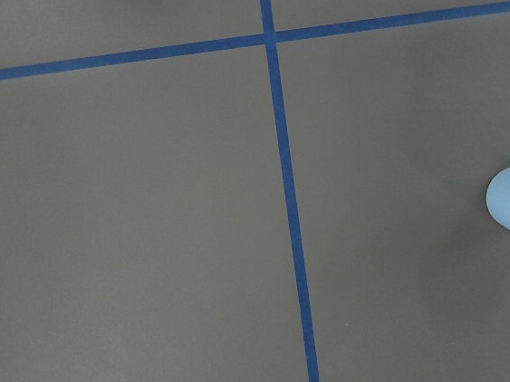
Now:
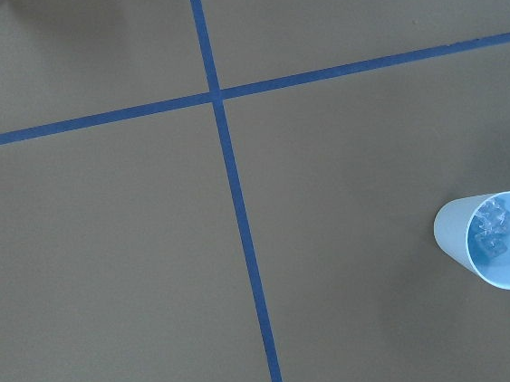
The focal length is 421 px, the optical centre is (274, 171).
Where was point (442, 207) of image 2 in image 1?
[498, 173]
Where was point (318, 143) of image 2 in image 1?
[372, 96]
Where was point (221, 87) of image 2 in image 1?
[276, 29]
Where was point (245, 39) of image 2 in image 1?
out of view
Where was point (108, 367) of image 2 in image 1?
[143, 303]
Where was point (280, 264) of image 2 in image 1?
[322, 218]
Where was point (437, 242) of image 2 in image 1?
[489, 209]
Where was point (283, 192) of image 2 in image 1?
[332, 144]
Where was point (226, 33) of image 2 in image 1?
out of view
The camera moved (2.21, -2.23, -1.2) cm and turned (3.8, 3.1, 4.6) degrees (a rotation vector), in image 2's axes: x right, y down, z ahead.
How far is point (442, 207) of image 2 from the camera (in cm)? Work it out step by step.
Same point in image 1: (498, 173)
Lens distortion: small
With the camera's turn undone = (498, 173) rotated by (-3.8, -3.1, -4.6) degrees = (470, 184)
Disparity in x = 470 - 442 = 28 px
Pixels from centre = 470 - 274 = 196 px
Depth = (focal length × move right - pixels from centre × move ahead) / disparity = (421 × 2.21 - 196 × (-1.2)) / 28 = (930.41 - (-235.2)) / 28 = 1165.61 / 28 = 41.6 cm
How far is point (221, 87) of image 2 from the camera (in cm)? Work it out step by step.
Same point in image 1: (276, 29)
Lens distortion: small
With the camera's turn undone = (276, 29) rotated by (-3.8, -3.1, -4.6) degrees = (243, 60)
Disparity in y = 60 - 87 = -27 px
Pixels from centre = 60 - 171 = -111 px
Depth = (focal length × move down - pixels from centre × move ahead) / disparity = (421 × (-2.23) - (-111) × (-1.2)) / (-27) = (-938.83 - 133.2) / (-27) = -1072.03 / (-27) = 39.7 cm
